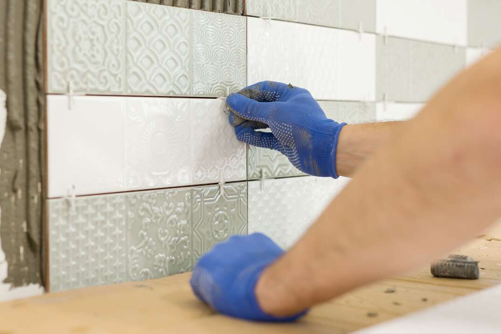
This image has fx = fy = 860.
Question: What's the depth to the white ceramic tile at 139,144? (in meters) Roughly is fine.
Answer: 0.99 m

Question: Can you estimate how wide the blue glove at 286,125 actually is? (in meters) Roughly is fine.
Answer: 0.08 m

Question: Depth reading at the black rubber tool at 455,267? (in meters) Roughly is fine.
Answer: 0.96 m

